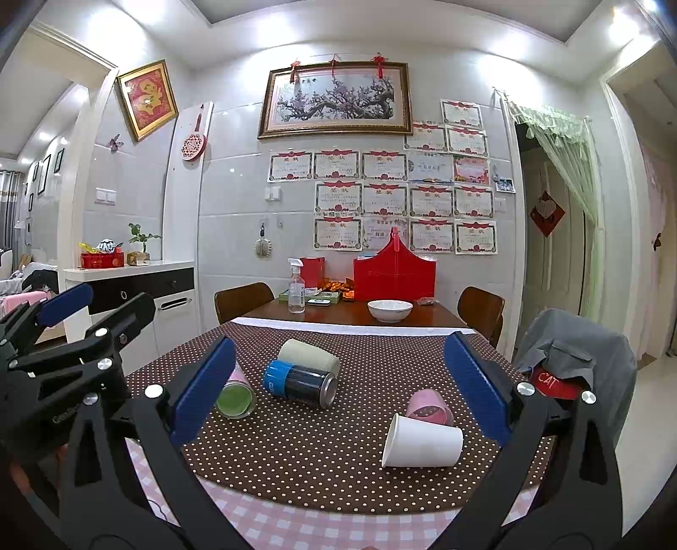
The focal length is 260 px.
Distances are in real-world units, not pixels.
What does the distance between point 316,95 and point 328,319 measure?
137.3 cm

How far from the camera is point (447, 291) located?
140.5 cm

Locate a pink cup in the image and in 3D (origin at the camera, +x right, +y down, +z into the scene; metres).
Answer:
(428, 407), at (0.121, 0.196, 0.299)

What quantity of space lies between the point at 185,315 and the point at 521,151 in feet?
10.146

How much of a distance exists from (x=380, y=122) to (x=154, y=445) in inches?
64.47

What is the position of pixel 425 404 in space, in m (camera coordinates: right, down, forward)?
(0.114, 0.189, 0.297)

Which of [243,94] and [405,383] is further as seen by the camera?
[243,94]

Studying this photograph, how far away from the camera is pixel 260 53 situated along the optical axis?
1470 millimetres

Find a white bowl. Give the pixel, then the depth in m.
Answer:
(389,310), 0.868 m

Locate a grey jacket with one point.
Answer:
(576, 360)

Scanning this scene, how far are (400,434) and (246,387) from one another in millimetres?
233

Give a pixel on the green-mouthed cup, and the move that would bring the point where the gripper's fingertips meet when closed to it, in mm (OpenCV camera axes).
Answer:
[236, 396], offset (-159, 169, 212)

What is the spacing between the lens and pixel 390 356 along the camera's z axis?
0.603 meters

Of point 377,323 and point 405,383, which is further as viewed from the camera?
point 377,323

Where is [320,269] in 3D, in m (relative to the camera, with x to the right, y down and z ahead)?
(-0.100, 0.041, 1.397)

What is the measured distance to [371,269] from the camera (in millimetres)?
1268

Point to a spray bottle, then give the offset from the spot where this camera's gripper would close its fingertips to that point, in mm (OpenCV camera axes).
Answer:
[296, 287], offset (-168, 62, 894)

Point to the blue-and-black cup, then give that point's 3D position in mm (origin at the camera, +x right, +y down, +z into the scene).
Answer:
(301, 383), at (-59, 192, 379)

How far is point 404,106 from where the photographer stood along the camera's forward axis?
1366mm

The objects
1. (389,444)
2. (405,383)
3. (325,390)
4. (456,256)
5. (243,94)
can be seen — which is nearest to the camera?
(389,444)

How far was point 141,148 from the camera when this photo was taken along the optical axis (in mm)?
1272

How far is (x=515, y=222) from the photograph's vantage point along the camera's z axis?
1.331 metres

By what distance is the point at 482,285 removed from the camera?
137.7cm
